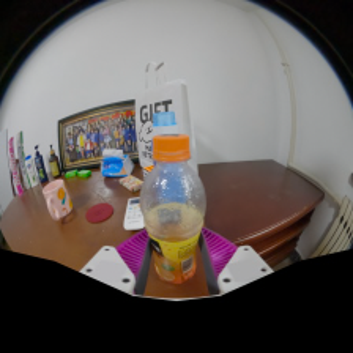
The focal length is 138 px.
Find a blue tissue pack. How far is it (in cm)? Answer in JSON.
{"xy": [114, 163], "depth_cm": 57.1}
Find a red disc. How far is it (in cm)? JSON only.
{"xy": [100, 210], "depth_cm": 35.1}
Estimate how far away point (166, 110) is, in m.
0.413
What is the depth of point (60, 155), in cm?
62.5
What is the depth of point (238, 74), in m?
0.675
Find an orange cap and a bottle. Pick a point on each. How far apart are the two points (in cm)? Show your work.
Orange cap: at (172, 148), depth ≈ 9.3 cm
Bottle: at (174, 213), depth ≈ 9.8 cm
Gap in the image plane ≈ 4.6 cm
Depth gap = 9.8 - 9.3 = 0.5 cm
Total distance = sqrt(gap in the image plane^2 + depth gap^2) = sqrt(4.6^2 + 0.5^2) = 4.6 cm
